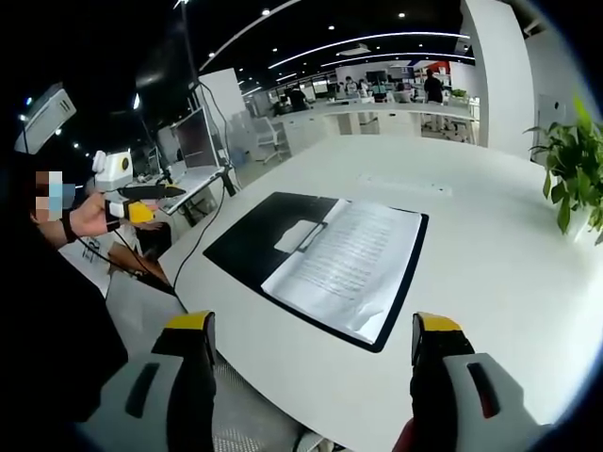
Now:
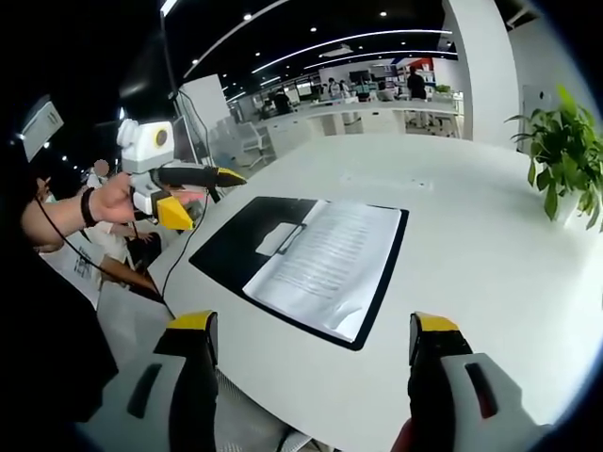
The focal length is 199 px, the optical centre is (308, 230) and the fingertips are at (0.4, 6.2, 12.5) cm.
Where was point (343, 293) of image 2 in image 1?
[365, 294]
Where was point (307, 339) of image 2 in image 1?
[325, 339]
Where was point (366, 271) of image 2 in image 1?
[388, 274]
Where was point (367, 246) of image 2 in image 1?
[389, 248]
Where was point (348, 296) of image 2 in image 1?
[370, 298]
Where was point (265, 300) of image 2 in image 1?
[285, 299]
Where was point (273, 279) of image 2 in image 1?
[294, 277]
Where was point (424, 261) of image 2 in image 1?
[443, 266]
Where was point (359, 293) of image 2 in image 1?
[381, 295]
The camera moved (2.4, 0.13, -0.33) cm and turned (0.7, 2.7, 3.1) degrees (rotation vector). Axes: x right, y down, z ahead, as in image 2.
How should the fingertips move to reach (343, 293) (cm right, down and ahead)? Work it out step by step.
Match in image 1: (365, 294)
Lens distortion: too large to triangulate
Depth by eye ≈ 28.0 cm
Right of the camera ≈ 5.1 cm
Down from the camera ≈ 9.3 cm
Offset = (right, down, depth) - fingertips = (5.1, 9.3, 28.0) - (0.4, 6.2, 12.5) = (4.7, 3.1, 15.5) cm
Would closing now pinch that exact spot? no
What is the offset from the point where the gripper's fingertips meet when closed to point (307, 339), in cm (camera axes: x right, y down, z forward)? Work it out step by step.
Match in image 1: (325, 339)
Lens distortion: too large to triangulate
Depth by eye ≈ 24.9 cm
Right of the camera ≈ -0.2 cm
Down from the camera ≈ 15.3 cm
Offset = (right, down, depth) - fingertips = (-0.2, 15.3, 24.9) - (0.4, 6.2, 12.5) = (-0.6, 9.1, 12.4) cm
Would closing now pinch that exact spot? no
